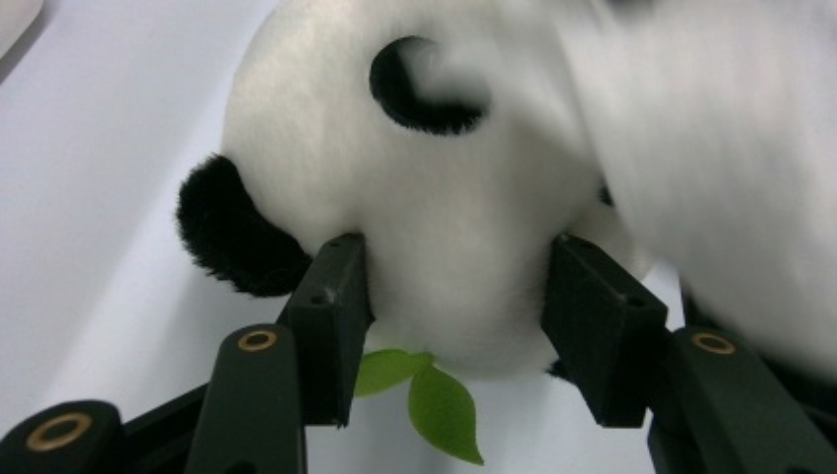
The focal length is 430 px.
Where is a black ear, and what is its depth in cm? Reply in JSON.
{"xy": [233, 237], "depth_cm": 8.9}
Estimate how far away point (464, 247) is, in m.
0.088
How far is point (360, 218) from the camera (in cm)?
9.1
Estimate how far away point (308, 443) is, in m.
0.147
